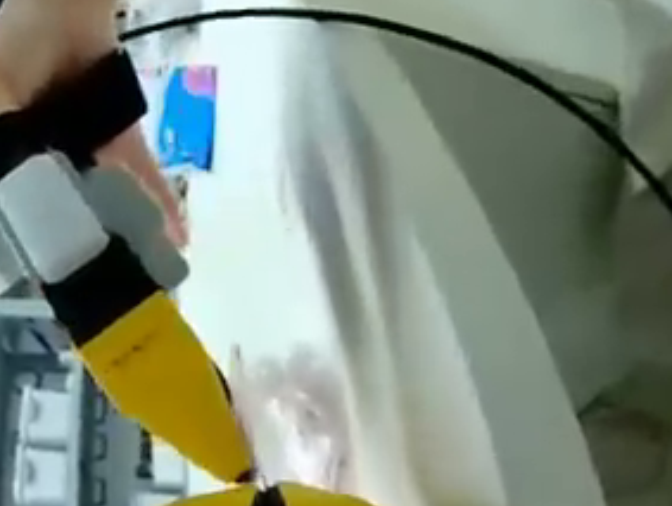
Q1. Find the depth of the point at (459, 419). In millimetres, please.
A1. 112

Q2. Find the depth of the point at (110, 374). In millimetres, please.
A2. 129

Q3. Find the depth of the point at (98, 321). In millimetres, please.
A3. 129

Q4. Find the depth of the point at (483, 369). In millimetres, please.
A4. 112

Q5. Find the depth of the point at (518, 459). In millimetres, please.
A5. 99

Q6. Find the depth of the point at (509, 402). In millimetres, please.
A6. 107

Q7. Find out if the point at (62, 81) is farther than 100 millimeters from the camera
A7. yes

